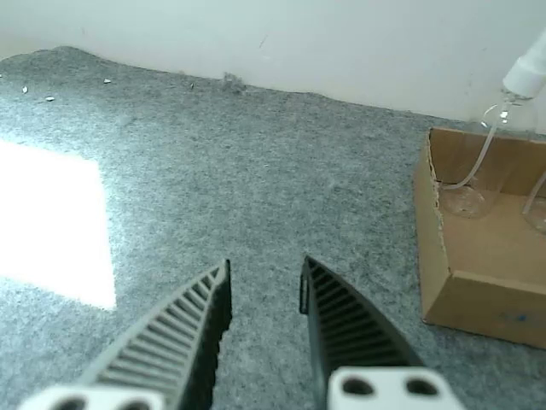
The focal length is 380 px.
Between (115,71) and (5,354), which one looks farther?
(115,71)

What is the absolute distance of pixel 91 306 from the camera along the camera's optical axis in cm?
28.0

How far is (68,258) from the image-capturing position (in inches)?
12.18

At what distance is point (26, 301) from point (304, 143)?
0.299 m

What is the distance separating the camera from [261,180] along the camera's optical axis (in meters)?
0.389

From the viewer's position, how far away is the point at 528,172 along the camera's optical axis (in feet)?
1.181

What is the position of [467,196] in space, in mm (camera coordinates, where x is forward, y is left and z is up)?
(360, -182, 12)

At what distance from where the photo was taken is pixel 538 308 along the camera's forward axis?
234 millimetres

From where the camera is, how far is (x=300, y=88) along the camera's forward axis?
1.800 ft

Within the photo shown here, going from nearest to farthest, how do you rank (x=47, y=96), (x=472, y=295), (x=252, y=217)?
(x=472, y=295) → (x=252, y=217) → (x=47, y=96)

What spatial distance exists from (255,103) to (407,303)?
306 millimetres

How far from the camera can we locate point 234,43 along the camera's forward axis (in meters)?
0.528

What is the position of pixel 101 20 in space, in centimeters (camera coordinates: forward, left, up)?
(55.4, 24.5, 26.8)

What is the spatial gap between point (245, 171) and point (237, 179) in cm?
1.5

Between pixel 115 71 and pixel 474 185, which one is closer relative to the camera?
pixel 474 185

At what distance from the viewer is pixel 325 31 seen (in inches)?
19.01

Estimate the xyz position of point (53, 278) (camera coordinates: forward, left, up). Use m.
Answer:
(0.296, 0.168, -0.053)

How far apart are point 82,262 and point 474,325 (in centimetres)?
29.4

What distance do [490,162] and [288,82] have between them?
30.1 cm

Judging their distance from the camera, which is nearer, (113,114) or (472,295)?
(472,295)

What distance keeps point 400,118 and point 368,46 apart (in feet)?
0.328

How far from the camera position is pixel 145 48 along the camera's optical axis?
0.569 metres

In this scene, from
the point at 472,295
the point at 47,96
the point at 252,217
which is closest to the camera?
the point at 472,295
